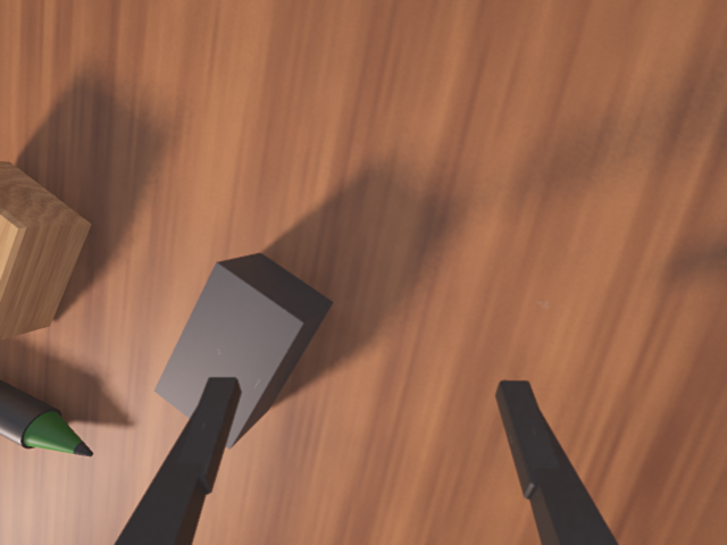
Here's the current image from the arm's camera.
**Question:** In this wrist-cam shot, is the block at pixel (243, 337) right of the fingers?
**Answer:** no

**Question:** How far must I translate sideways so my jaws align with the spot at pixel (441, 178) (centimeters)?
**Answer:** The side offset from the fingertips to the spot at pixel (441, 178) works out to 2.3cm to the right.

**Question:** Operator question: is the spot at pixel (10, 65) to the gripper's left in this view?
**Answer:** yes

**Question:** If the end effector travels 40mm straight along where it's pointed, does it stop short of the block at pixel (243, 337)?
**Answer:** no

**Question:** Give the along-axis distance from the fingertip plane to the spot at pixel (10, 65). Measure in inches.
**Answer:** The along-axis distance from the fingertips to the spot at pixel (10, 65) works out to 4.5in.

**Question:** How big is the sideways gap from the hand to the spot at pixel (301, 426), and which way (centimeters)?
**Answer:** In the left-right direction, the spot at pixel (301, 426) is displaced from the claw by 2.6cm to the left.

